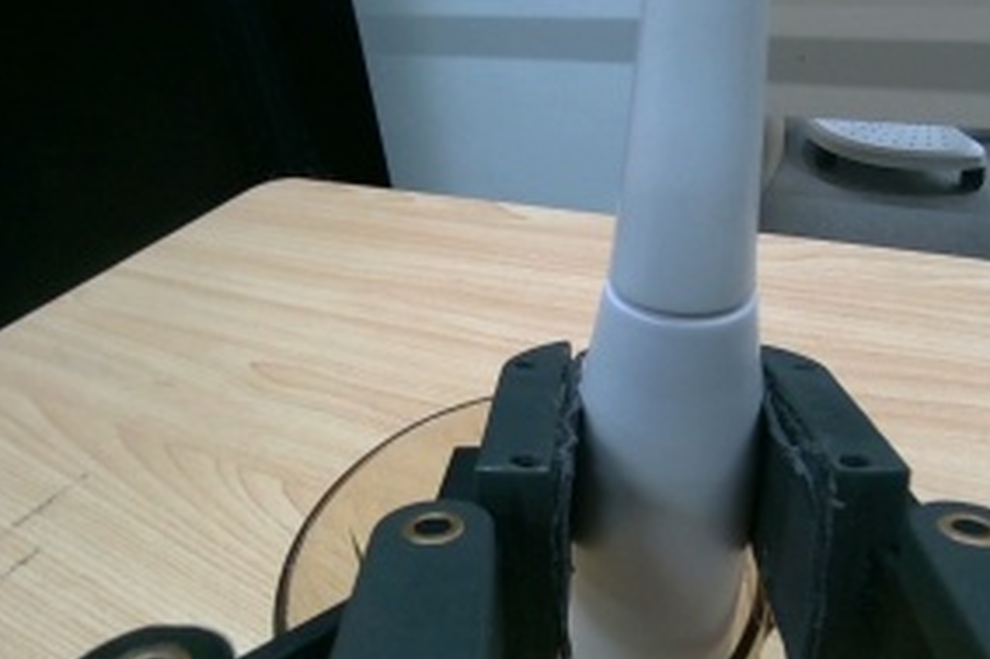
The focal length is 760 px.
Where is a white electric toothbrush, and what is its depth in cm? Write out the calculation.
Location: (671, 371)
Endpoints: (591, 351), (758, 360)
Apparent size = √((758 − 591)² + (360 − 351)²) = 167 px
Physical size ≈ 1.9 cm
Distance from the camera = focal length × physical size / apparent size = 760 × 1.9 / 167 = 8.6 cm
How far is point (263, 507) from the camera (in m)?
0.273
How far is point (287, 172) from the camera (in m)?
1.377
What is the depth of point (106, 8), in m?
1.183
